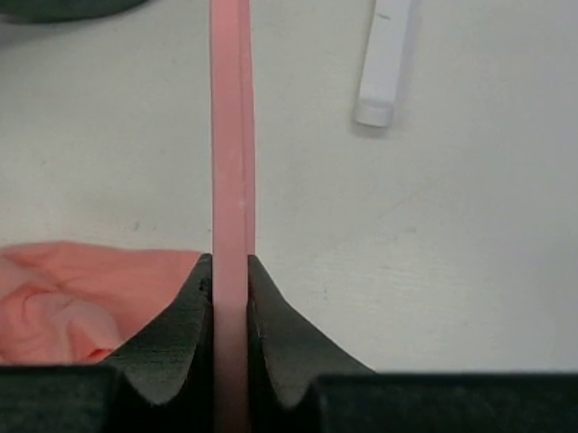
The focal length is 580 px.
- Along the viewing direction, how far away is pixel x=522, y=136?
- 18.6 inches
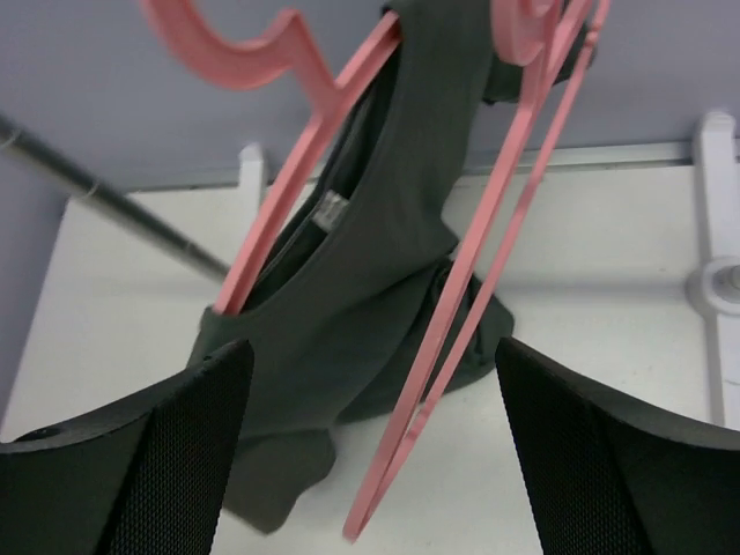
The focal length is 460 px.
- Along the viewing direction, how far away is pixel x=598, y=257?
- 18.7 inches
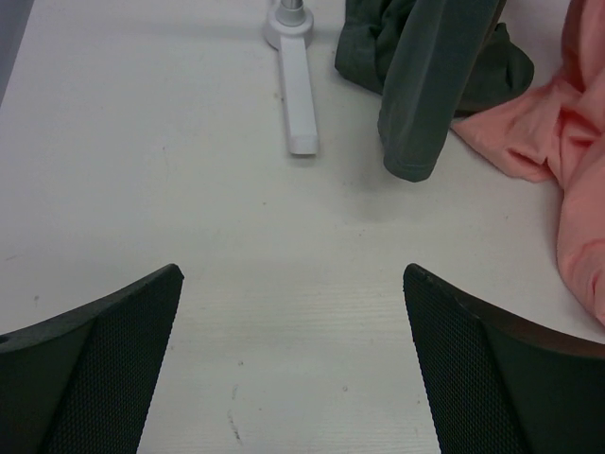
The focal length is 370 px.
- Along the viewing direction, how far away is pixel x=191, y=20?
- 18.1 inches
